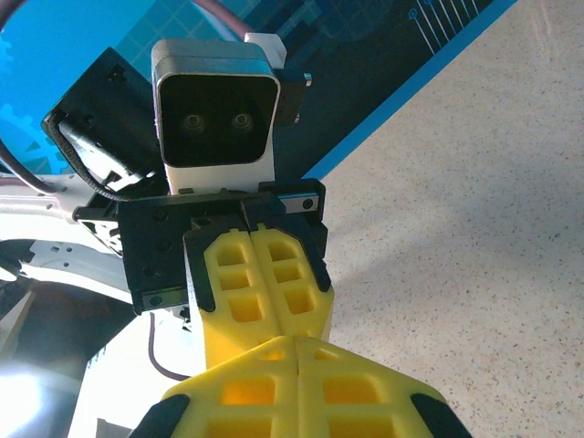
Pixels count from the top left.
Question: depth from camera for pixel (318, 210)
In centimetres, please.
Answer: 19.3 cm

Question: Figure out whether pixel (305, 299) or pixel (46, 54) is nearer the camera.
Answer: pixel (305, 299)

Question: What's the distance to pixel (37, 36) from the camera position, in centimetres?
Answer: 53.9 cm

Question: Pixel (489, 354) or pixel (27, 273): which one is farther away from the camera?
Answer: pixel (27, 273)

